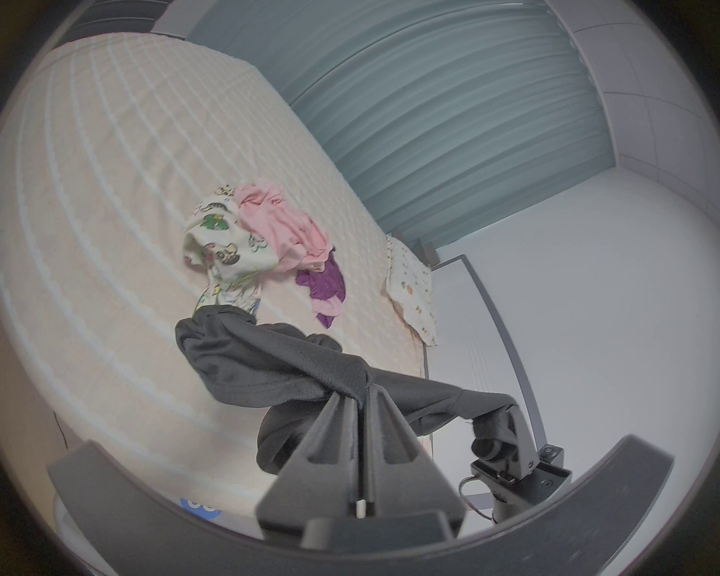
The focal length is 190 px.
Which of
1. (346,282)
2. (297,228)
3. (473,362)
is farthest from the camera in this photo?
(473,362)

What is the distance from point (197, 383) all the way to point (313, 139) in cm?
130.9

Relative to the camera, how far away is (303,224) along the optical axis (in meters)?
0.403

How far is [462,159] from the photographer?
1.225 m

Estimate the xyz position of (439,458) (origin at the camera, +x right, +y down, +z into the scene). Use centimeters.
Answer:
(31.2, 65.7, 56.8)

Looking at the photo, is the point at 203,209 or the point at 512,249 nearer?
the point at 203,209

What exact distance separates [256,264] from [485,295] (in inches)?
46.06

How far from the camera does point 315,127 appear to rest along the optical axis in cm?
122.4

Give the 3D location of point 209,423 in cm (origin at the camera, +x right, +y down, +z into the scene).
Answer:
(-20.1, 18.3, 18.9)

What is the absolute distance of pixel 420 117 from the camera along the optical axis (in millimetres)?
1089

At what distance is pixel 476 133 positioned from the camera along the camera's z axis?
1.076 m

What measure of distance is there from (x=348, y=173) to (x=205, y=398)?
1.638 metres

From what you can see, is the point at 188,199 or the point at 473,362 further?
the point at 473,362

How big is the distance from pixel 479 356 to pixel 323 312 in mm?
769

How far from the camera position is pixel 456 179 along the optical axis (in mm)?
1333

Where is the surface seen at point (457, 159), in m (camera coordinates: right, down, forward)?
(0.759, -0.986, 1.237)

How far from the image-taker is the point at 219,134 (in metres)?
0.377

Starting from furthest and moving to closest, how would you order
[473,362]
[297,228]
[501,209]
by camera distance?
[501,209] → [473,362] → [297,228]

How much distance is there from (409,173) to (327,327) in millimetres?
1421

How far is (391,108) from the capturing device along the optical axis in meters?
1.084

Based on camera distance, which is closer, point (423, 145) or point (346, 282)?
point (346, 282)

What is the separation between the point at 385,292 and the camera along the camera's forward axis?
35.74 inches

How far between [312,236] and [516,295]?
109.9 cm
